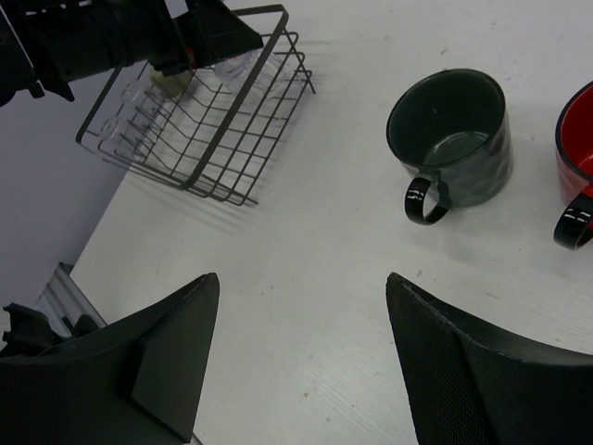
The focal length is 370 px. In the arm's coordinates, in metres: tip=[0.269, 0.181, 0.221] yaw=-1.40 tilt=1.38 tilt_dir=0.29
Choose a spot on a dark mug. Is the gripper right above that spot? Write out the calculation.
Dark mug: at (454, 144)
Where the gripper would land: (439, 343)
Offset right in the image ≈ 0.049 m
Offset up in the image ≈ 0.177 m
Image right, in the arm's axes = (cos(yaw), sin(yaw)) = (cos(-1.40), sin(-1.40)) = (0.170, -0.985)
Image up, in the arm's axes = (-sin(yaw), cos(yaw)) = (0.985, 0.170)
Move = offset right × image right + offset up × image up = 0.049 × (0.170, -0.985) + 0.177 × (0.985, 0.170) = (0.183, -0.018) m
Goal = tip + move = (0.269, 0.181) + (0.183, -0.018) = (0.452, 0.163) m
Distance to move = √(0.183² + (-0.018)²) = 0.184 m
Lined up (within 0.02 m)? 0.184 ≥ 0.02, so no
